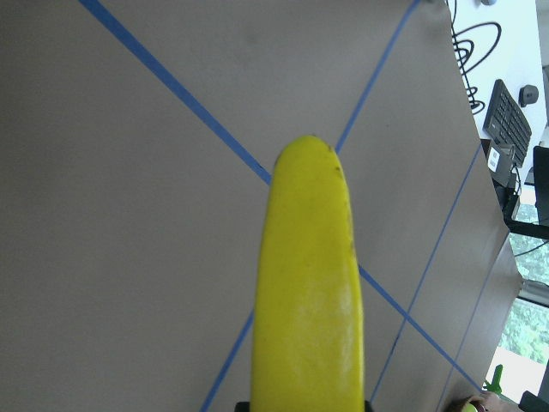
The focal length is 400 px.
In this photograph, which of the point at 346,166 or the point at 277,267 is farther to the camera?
the point at 346,166

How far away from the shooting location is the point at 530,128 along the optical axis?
143.6 centimetres

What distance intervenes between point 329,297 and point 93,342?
0.910 ft

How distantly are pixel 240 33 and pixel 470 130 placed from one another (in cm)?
59.3

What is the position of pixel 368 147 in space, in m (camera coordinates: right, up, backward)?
(0.128, 0.082, -0.542)

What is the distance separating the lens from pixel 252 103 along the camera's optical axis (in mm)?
386

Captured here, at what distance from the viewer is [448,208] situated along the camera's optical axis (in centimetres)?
78.4

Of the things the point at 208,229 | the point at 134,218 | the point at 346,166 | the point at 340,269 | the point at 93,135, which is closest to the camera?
the point at 340,269

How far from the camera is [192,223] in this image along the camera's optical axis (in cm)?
36.5

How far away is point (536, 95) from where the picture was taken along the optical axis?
4.313ft

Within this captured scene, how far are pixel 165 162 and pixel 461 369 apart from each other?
1068 millimetres

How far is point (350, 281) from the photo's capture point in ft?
0.381

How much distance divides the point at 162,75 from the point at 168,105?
2.3 centimetres

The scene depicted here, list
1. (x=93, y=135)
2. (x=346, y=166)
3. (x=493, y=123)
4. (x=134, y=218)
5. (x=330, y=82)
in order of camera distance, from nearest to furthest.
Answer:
(x=93, y=135), (x=134, y=218), (x=330, y=82), (x=346, y=166), (x=493, y=123)

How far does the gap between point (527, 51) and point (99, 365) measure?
4.790ft

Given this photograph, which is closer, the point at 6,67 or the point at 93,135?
the point at 6,67

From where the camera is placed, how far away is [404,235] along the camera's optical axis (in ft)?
2.215

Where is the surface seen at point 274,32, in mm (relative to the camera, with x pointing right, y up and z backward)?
(0, 170, -386)

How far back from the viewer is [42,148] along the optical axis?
0.267 metres

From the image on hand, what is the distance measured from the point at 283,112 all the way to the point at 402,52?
0.807 ft

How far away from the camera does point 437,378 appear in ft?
3.115

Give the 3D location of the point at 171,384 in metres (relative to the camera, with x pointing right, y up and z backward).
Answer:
(-0.099, -0.172, -0.386)

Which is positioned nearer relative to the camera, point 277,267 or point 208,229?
point 277,267
